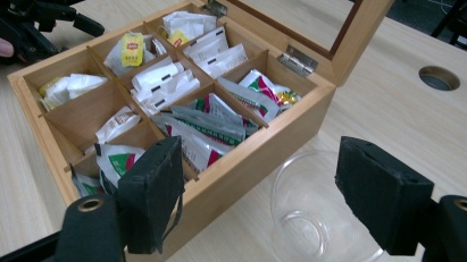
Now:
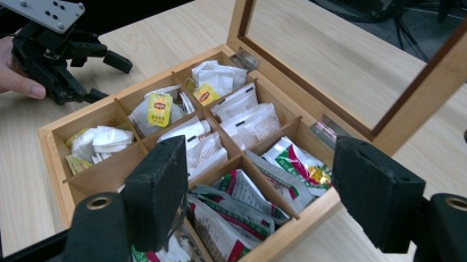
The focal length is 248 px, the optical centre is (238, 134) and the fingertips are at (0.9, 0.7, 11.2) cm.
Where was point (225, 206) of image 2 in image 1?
[200, 124]
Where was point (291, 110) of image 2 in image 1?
[259, 46]
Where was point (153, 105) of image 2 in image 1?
[126, 47]
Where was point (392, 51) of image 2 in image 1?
out of view
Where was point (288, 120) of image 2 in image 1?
[256, 55]
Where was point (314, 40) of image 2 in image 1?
out of view
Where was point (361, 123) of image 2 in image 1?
[322, 46]
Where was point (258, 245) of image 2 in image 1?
[231, 150]
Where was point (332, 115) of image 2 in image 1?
[296, 43]
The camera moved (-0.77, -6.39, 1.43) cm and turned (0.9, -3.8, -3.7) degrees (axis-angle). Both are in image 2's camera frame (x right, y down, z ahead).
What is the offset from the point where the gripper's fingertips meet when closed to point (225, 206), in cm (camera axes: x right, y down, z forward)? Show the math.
Match in image 1: (200, 124)
Lens distortion: small
With the camera's turn undone = (200, 124) rotated by (-0.9, 3.8, 3.7) degrees = (217, 126)
Parallax in y = 126 - 206 = -80 px
Pixels from centre = 126 - 134 = -8 px
Depth = (focal length × move down - pixels from centre × move ahead) / parallax = (248 × (-6.39) - (-8) × 1.43) / (-80) = (-1584.72 - (-11.44)) / (-80) = -1573.28 / (-80) = 19.7 cm
Right of the camera = (x - centre x) × depth / focal length = (225 - 238) × 19.7 / 248 = -1.0 cm
Down from the camera = (y - centre y) × depth / focal length = (206 - 134) × 19.7 / 248 = 5.7 cm
Offset = (right, down, depth) - fingertips = (-1.0, 5.7, 19.7) - (0.9, 0.7, 11.2) = (-1.9, 5.0, 8.5) cm
Would closing now pinch that exact spot? no
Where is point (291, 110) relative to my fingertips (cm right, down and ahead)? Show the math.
Match in image 1: (259, 46)
Lens distortion: small
With the camera's turn undone = (259, 46) rotated by (-0.9, 3.8, 3.7) degrees = (281, 52)
Parallax in y = 52 - 110 = -58 px
Pixels from centre = 52 - 134 = -82 px
Depth = (focal length × move down - pixels from centre × move ahead) / parallax = (248 × (-6.39) - (-82) × 1.43) / (-58) = (-1584.72 - (-117.26)) / (-58) = -1467.46 / (-58) = 25.3 cm
Right of the camera = (x - centre x) × depth / focal length = (291 - 238) × 25.3 / 248 = 5.4 cm
Down from the camera = (y - centre y) × depth / focal length = (110 - 134) × 25.3 / 248 = -2.4 cm
Offset = (right, down, depth) - fingertips = (5.4, -2.4, 25.3) - (0.9, 0.7, 11.2) = (4.5, -3.1, 14.1) cm
Would closing now pinch that exact spot? no
